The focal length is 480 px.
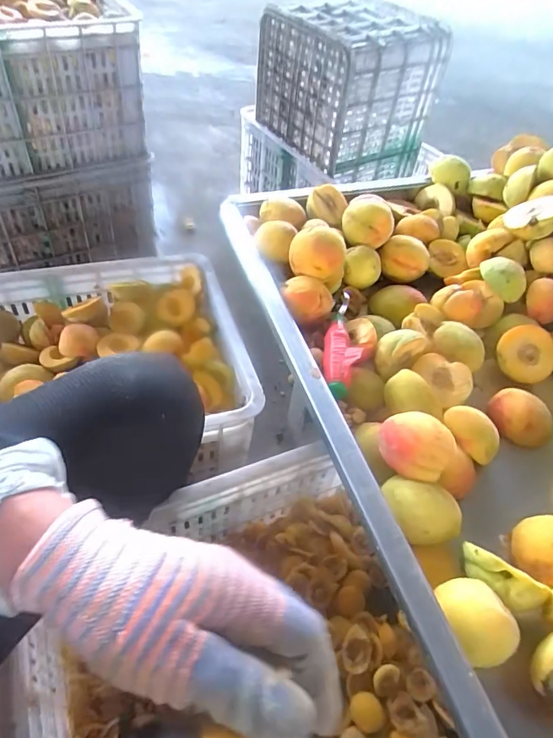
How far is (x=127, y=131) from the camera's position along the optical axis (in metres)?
1.023

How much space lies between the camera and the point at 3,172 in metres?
0.929

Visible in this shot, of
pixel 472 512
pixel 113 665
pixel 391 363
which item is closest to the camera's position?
pixel 113 665

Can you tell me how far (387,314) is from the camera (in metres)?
0.562

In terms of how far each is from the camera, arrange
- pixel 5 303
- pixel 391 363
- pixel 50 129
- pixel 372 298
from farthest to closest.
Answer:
1. pixel 50 129
2. pixel 5 303
3. pixel 372 298
4. pixel 391 363

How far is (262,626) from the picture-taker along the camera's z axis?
221 millimetres

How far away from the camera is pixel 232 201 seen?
63.3cm

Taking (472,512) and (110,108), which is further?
(110,108)

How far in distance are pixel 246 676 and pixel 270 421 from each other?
785mm

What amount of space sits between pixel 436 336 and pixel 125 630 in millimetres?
432

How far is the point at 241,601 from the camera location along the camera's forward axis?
0.714 feet

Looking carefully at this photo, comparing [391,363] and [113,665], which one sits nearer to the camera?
[113,665]

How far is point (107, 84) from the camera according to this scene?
3.070 feet

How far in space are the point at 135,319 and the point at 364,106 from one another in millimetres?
710

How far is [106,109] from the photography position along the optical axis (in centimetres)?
97.1

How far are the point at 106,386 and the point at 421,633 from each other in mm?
282

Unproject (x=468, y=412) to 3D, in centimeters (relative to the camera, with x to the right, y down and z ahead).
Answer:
(17.6, 3.9, 45.0)

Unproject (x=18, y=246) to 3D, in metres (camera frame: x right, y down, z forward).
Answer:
(-0.576, -0.275, 1.035)

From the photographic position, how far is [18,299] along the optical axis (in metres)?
0.787

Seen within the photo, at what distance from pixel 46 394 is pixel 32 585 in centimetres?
20.9

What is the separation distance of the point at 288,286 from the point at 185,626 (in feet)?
1.240

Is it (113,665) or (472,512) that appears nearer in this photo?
(113,665)

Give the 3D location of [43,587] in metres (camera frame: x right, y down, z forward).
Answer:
(-0.098, 0.091, 0.204)
